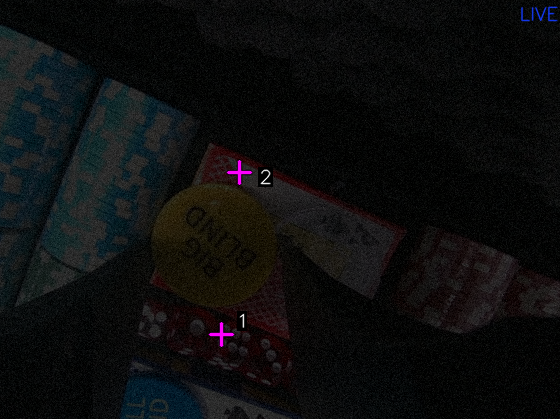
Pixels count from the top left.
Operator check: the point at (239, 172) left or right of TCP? right
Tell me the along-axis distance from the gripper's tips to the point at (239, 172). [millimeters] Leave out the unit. 29
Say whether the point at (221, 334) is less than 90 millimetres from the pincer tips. yep
